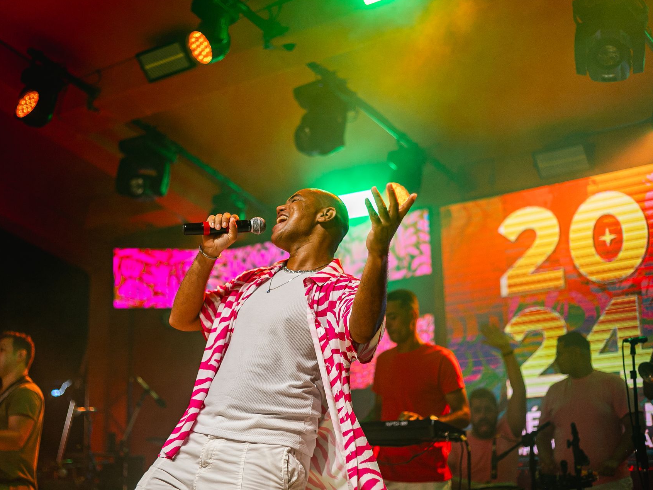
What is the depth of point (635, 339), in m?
4.004
